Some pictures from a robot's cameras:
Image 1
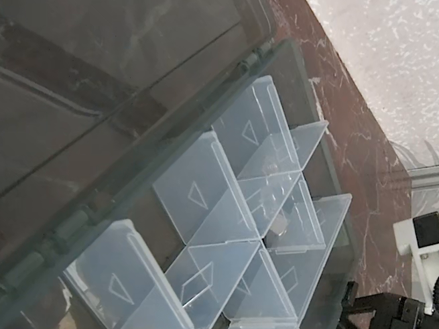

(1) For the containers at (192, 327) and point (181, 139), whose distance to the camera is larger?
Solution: point (181, 139)
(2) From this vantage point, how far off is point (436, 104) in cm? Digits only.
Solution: 68.9
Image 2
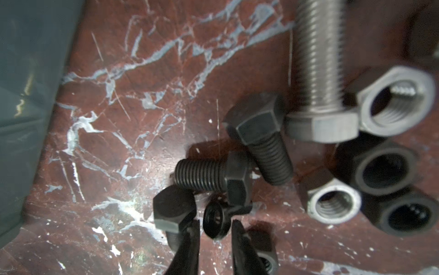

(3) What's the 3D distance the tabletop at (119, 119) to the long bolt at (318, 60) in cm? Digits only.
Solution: 10.3
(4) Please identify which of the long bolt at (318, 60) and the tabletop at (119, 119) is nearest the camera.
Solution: long bolt
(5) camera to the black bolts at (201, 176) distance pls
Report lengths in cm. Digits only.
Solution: 7.9
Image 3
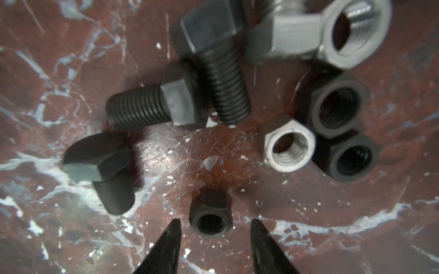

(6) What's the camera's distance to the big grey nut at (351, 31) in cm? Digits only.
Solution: 6.0
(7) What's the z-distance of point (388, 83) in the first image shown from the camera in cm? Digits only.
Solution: 66.5
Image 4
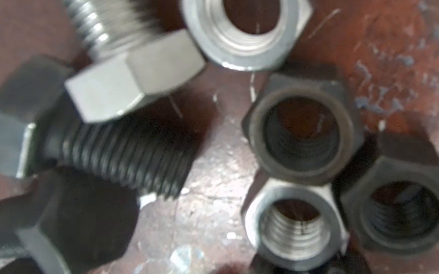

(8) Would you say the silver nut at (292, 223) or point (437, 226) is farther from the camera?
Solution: silver nut at (292, 223)
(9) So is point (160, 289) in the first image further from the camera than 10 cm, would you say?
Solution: Yes
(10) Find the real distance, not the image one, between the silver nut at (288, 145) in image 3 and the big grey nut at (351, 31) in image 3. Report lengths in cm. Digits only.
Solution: 5.1
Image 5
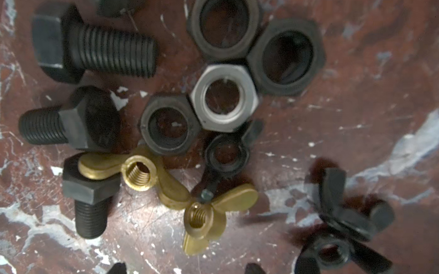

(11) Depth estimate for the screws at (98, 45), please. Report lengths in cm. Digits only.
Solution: 7.1
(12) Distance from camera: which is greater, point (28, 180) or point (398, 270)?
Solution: point (398, 270)
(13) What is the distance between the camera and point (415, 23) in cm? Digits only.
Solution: 9.2
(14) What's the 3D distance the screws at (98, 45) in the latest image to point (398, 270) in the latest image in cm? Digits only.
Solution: 17.3
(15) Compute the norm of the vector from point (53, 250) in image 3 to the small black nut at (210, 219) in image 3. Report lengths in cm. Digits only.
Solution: 12.9
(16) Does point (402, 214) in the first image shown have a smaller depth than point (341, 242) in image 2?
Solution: No
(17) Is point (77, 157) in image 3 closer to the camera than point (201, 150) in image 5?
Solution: Yes
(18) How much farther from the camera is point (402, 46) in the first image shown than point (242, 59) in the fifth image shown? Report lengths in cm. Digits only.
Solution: 51.6
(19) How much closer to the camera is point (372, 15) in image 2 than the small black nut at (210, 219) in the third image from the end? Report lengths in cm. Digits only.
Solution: 3.6
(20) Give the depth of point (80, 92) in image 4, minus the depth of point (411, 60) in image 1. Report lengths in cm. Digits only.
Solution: -54.9
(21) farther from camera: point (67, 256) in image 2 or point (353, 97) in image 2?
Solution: point (67, 256) in image 2
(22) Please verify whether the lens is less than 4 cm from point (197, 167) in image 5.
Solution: No
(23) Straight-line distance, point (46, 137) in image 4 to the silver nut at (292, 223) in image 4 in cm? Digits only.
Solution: 6.0
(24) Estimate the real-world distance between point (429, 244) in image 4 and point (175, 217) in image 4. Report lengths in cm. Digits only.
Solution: 7.0
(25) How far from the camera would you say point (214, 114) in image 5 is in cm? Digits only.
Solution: 8.7
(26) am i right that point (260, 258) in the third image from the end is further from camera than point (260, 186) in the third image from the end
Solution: No
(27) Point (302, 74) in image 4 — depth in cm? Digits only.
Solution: 6.5
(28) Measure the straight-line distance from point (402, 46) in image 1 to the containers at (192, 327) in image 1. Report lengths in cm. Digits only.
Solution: 52.1
